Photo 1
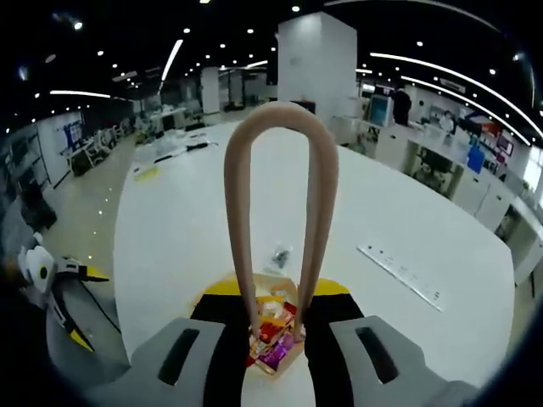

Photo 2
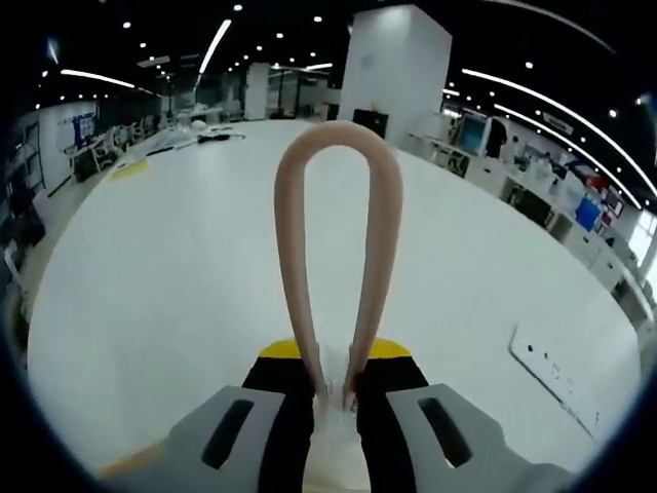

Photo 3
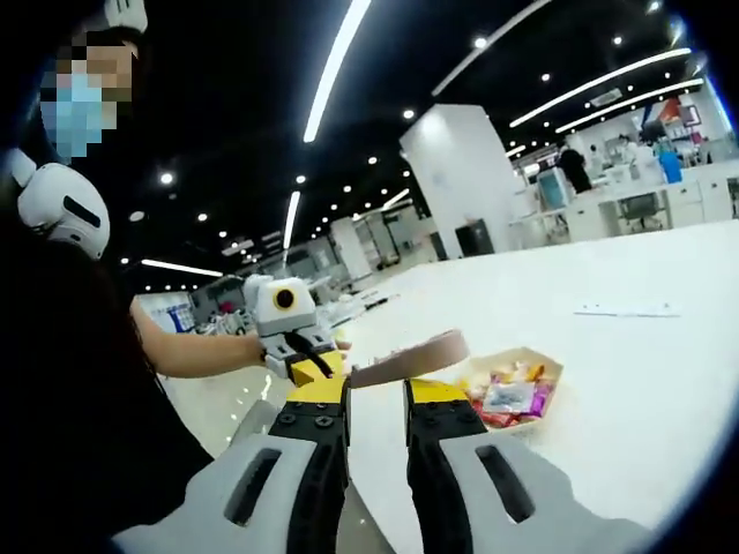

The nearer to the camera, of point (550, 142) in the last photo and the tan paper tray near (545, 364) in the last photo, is the tan paper tray near (545, 364) in the last photo.
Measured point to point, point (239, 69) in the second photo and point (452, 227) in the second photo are 660.9 cm apart.
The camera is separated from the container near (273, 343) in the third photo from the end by 21.2 cm.
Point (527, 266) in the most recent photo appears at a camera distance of 89.2 cm.
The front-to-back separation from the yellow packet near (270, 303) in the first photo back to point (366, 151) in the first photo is 211.5 cm.
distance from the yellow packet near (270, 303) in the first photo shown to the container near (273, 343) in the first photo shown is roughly 7.5 cm
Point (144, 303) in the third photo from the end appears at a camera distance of 25.2 cm.
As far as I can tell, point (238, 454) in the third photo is 4.4 cm from the camera.
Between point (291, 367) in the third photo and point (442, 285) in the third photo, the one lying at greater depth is point (442, 285) in the third photo.
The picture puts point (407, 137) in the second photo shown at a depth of 234.5 cm.
